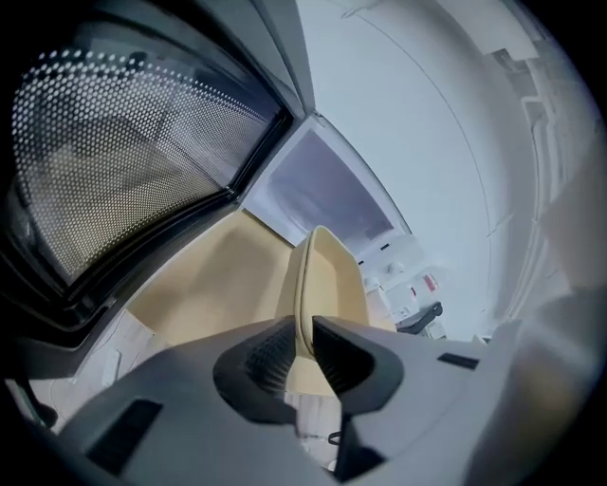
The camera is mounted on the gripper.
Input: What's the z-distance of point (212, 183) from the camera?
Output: Roughly 16.5 cm from the viewpoint.
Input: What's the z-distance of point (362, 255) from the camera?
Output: Roughly 36.9 cm from the viewpoint.
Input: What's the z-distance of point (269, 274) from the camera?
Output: Roughly 27.2 cm from the viewpoint.
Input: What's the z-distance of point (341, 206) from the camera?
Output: Roughly 30.4 cm from the viewpoint.
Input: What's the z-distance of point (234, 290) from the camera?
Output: Roughly 20.0 cm from the viewpoint.
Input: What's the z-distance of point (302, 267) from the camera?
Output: Roughly 13.6 cm from the viewpoint.
